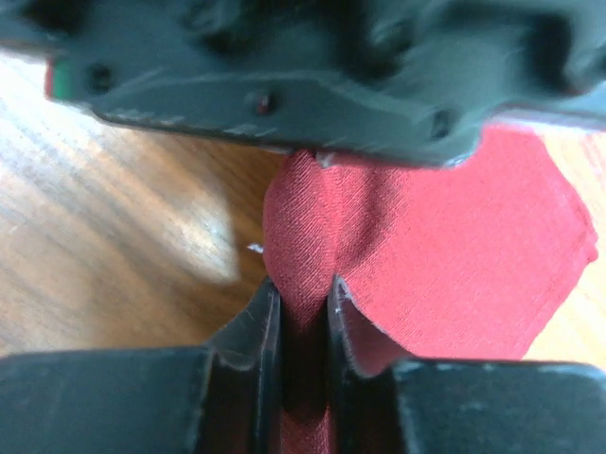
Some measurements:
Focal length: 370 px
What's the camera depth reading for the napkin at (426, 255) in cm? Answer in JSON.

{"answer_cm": 18.3}

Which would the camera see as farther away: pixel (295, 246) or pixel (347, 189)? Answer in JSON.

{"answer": "pixel (347, 189)"}

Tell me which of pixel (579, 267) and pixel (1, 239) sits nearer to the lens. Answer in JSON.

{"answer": "pixel (1, 239)"}

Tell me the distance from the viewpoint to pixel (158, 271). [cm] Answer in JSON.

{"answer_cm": 14.0}

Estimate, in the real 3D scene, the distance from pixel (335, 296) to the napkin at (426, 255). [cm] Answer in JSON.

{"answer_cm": 8.6}

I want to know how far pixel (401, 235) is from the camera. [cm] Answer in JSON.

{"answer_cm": 17.6}

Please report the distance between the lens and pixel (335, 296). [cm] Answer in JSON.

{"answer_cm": 11.3}

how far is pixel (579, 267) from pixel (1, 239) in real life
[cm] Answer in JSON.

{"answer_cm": 28.9}

